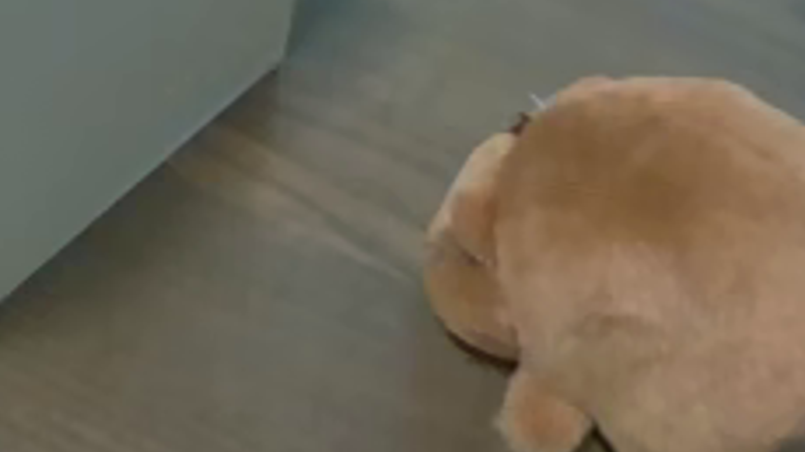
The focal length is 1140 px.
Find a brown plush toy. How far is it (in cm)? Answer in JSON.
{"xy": [652, 261], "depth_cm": 24.7}
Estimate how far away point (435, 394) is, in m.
0.300
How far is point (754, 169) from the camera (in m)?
0.246
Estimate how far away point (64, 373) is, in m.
0.286
